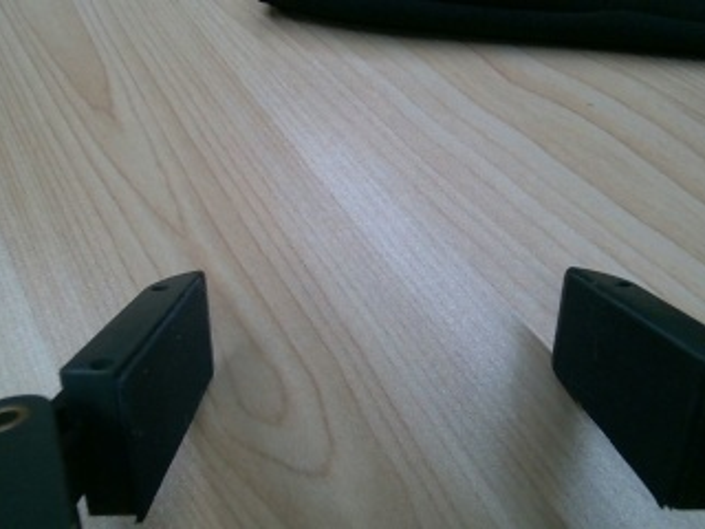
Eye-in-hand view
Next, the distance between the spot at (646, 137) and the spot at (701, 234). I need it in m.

A straight line from the spot at (646, 137) to the spot at (701, 234) would be 0.033 meters long.

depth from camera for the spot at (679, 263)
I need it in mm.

The spot at (679, 263) appears at a camera distance of 117 millimeters.

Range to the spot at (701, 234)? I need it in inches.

The spot at (701, 234) has a depth from the camera of 4.8 inches.

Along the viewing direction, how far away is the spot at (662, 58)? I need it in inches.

From where the picture was taken, the spot at (662, 58) is about 6.1 inches away.

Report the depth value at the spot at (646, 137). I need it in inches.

The z-distance from the camera to the spot at (646, 137) is 5.4 inches.

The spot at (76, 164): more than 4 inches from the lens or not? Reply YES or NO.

YES

